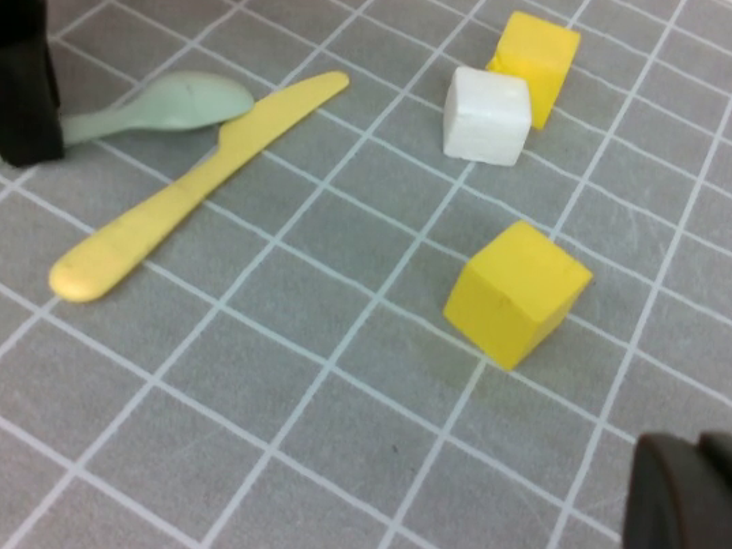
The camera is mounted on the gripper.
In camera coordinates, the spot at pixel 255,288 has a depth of 322 mm.
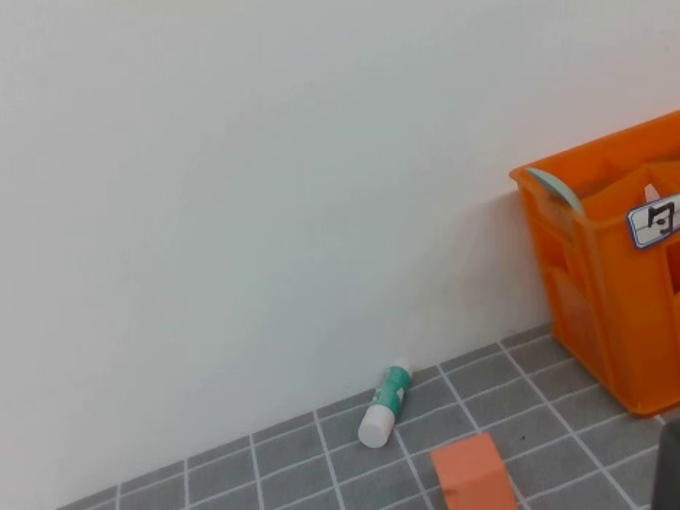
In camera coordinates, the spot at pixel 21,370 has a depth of 616 mm.
